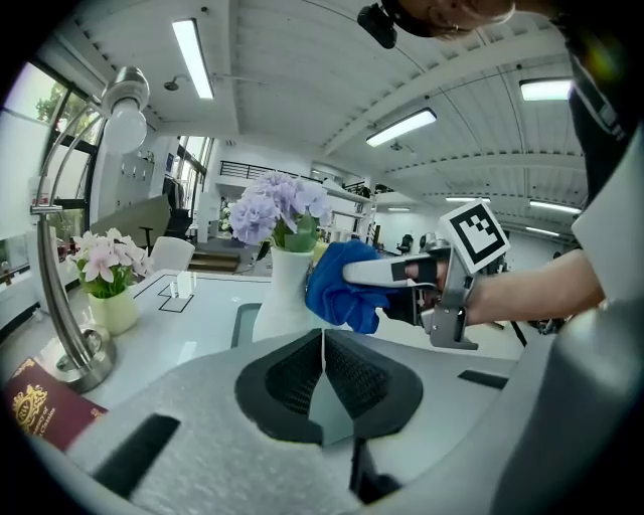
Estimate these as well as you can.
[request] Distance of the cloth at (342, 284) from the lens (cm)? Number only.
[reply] 18.4
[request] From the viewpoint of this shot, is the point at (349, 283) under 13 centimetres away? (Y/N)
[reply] N
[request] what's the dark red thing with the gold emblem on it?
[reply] a passport or small booklet
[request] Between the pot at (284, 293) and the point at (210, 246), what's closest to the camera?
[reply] pot at (284, 293)
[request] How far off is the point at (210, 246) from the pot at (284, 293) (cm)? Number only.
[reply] 347.1
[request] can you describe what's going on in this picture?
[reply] a gripper held by someone is pressing a blue cloth against a white vase of purple flowers on a white table, with a lamp and a pot of pink flowers to the left in a big bright room.
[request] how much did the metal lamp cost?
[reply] can't tell the lamp's price from a photo.
